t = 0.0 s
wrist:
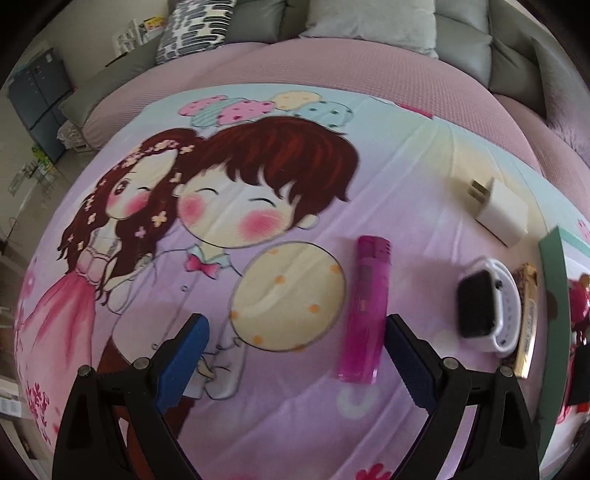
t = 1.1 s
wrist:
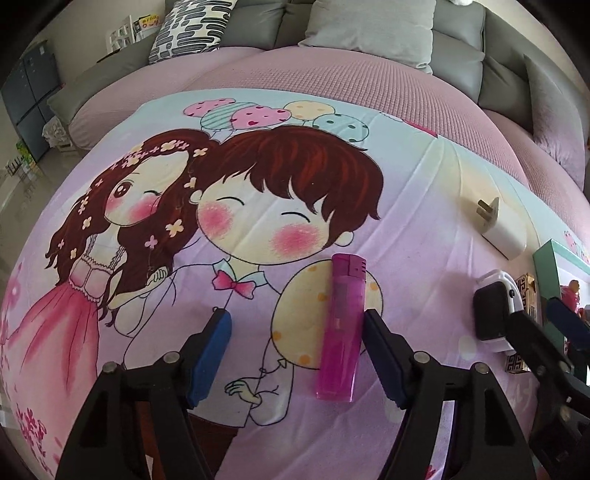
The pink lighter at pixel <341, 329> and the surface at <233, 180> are 125 mm apart.
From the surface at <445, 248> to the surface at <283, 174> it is 131 mm.
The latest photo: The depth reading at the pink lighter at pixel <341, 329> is 107 mm.
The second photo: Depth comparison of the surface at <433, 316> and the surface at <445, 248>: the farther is the surface at <445, 248>.
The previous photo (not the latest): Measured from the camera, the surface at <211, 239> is 142 mm away.
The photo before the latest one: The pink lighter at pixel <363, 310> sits 107 mm from the camera.
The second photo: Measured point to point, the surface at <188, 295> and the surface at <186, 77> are 574 mm apart.
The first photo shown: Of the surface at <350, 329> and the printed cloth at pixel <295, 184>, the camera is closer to the surface at <350, 329>.
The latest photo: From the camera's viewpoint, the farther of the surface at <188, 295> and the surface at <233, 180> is the surface at <233, 180>.
